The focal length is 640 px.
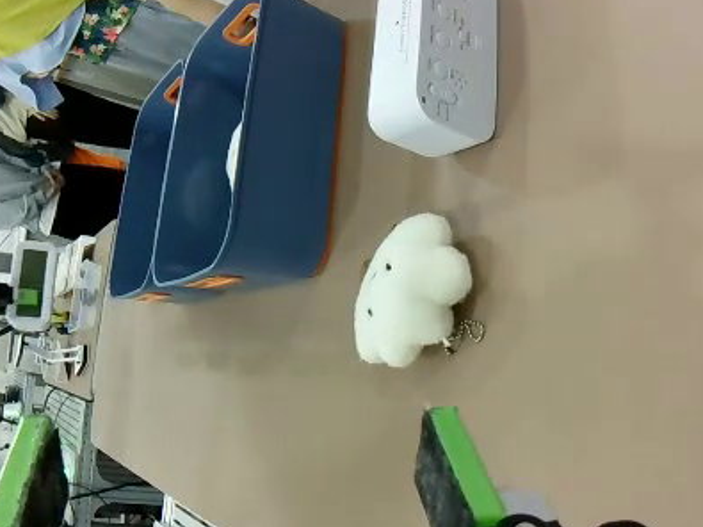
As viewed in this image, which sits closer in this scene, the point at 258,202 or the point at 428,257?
the point at 428,257

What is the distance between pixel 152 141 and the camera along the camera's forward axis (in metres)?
0.856

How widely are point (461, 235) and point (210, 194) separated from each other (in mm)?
358

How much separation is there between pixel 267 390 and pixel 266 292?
0.100 metres

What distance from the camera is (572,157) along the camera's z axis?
1.145ft

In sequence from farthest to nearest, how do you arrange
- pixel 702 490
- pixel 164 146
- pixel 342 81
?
pixel 164 146 → pixel 342 81 → pixel 702 490

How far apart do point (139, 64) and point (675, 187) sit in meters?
2.106

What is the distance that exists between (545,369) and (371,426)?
0.159 meters

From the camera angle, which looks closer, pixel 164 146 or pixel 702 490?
pixel 702 490

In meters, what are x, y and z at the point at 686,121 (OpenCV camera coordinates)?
(0.169, -0.069, 0.288)

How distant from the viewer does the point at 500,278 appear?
381 mm

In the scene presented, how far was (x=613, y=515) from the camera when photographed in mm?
280

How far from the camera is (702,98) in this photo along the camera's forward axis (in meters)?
0.280

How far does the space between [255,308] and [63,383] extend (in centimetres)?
200.8

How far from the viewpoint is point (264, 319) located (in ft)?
2.058

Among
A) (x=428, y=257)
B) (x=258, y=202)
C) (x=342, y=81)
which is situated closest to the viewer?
(x=428, y=257)

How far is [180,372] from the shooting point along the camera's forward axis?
2.606ft

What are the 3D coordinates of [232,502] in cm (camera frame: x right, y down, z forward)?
(-11.6, 24.1, 61.1)

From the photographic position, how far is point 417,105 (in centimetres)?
36.3

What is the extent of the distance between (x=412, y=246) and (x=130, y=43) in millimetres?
1870

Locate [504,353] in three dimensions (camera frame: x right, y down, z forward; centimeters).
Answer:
(8.9, 5.2, 36.5)

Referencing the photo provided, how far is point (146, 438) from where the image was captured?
0.865 m

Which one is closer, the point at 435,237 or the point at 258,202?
the point at 435,237
